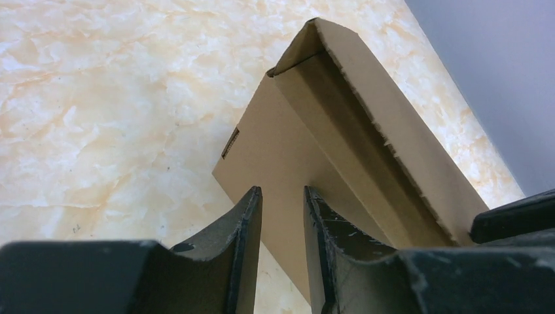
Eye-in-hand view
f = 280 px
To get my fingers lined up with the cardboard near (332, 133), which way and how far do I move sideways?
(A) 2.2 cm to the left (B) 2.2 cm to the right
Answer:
B
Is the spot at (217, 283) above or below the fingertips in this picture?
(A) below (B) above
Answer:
A
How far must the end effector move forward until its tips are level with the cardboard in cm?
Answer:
0.8 cm
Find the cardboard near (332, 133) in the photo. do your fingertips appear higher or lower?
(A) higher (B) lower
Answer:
B
